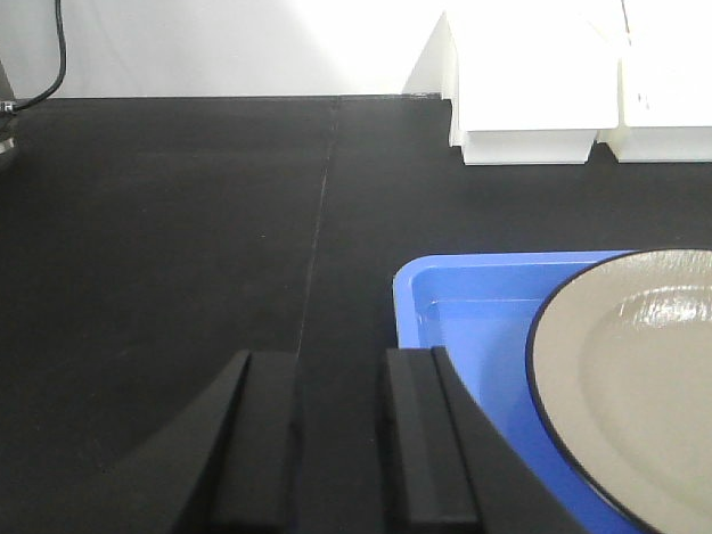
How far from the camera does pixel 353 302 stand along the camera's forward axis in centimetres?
44.7

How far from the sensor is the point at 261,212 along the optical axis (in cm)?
55.2

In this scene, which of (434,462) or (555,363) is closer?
(434,462)

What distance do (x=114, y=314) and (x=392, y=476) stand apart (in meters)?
0.406

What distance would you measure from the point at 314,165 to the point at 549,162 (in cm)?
25.4

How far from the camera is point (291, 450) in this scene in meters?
0.089

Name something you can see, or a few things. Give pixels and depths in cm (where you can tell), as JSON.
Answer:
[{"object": "black cable", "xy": [63, 51]}, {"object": "tray", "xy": [471, 313], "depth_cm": 43.3}]

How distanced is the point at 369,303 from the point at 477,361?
9.5 centimetres

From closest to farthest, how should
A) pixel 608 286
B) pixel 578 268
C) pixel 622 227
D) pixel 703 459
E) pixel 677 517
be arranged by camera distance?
pixel 677 517
pixel 703 459
pixel 608 286
pixel 578 268
pixel 622 227

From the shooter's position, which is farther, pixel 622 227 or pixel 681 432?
pixel 622 227

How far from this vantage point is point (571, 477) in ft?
1.094

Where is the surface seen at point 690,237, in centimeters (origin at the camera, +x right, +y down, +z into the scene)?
(29.1, -2.6, 50.1)

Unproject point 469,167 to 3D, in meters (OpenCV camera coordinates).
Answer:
(0.123, -0.107, 0.608)

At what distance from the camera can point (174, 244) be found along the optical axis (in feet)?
1.686

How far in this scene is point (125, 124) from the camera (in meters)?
0.717

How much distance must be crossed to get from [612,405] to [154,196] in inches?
18.03

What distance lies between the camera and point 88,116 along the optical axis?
74.0 centimetres

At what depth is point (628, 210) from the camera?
536 mm
